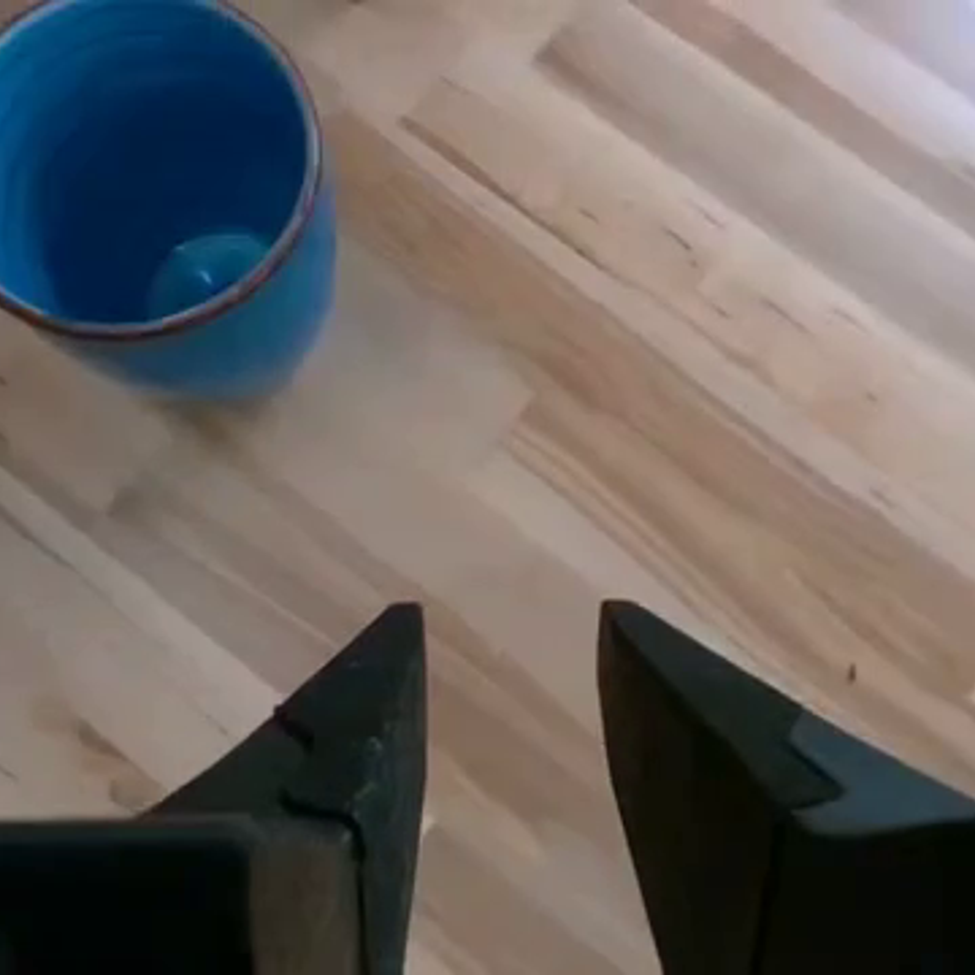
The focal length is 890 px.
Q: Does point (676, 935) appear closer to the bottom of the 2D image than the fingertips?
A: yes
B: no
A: A
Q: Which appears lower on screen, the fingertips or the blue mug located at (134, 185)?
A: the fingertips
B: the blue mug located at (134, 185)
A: A
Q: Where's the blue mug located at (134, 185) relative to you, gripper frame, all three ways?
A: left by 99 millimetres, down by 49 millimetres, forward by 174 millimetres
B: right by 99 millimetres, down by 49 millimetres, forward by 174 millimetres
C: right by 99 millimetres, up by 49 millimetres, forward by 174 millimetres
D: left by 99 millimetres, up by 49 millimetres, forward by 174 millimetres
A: D
